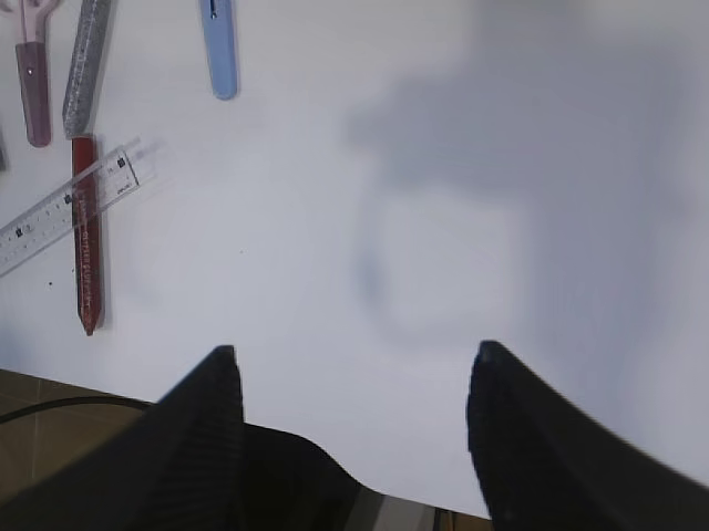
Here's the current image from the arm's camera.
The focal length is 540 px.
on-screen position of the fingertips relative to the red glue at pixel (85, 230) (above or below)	below
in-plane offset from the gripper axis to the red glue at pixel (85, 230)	left: 0.169 metres; down: 0.066 metres
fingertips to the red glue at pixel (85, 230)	0.297 metres
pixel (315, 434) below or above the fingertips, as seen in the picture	below
